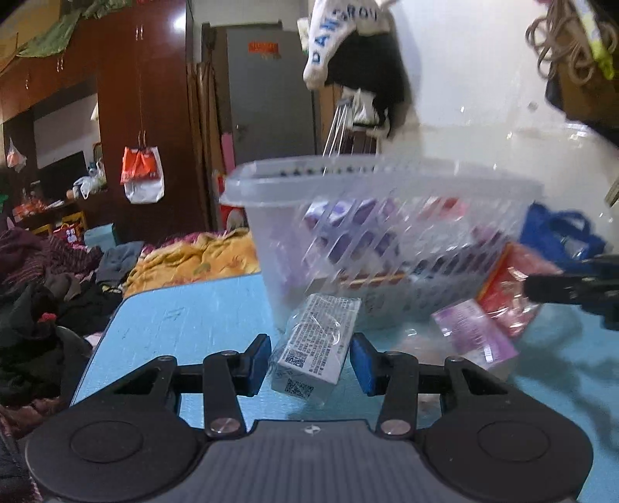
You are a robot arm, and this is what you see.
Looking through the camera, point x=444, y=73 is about 81.9cm away.
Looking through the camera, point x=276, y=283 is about 21.0cm away.
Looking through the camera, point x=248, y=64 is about 197.4cm away.
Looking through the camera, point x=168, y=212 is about 205.9cm away.
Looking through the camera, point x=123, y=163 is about 174.5cm away.
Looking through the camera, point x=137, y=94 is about 158.4cm away.
